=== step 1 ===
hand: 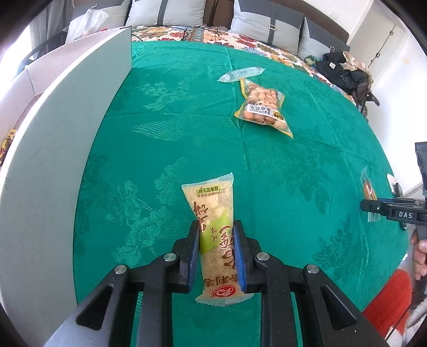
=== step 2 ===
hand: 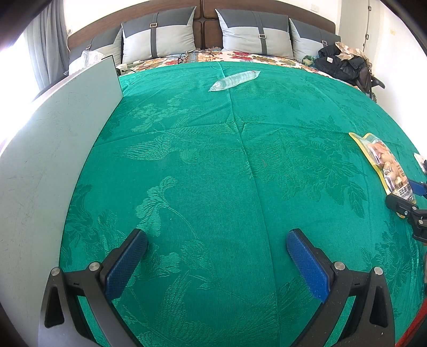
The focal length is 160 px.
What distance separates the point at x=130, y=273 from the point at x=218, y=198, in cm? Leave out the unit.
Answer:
8.5
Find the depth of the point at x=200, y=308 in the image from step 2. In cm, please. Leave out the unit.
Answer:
8.2
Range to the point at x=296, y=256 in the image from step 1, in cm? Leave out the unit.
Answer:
15.5
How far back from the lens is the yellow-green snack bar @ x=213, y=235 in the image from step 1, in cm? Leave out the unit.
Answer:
10.9
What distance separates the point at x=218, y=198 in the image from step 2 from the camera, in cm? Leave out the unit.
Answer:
13.1
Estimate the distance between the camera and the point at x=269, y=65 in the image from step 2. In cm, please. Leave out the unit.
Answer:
40.3
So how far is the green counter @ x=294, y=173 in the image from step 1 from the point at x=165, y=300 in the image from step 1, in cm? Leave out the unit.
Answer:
20.7
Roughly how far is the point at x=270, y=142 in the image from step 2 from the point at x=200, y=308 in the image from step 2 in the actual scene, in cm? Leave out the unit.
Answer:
16.7
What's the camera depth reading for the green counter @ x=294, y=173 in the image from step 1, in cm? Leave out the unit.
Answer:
20.4
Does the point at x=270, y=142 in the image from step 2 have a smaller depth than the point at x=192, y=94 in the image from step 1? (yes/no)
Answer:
yes
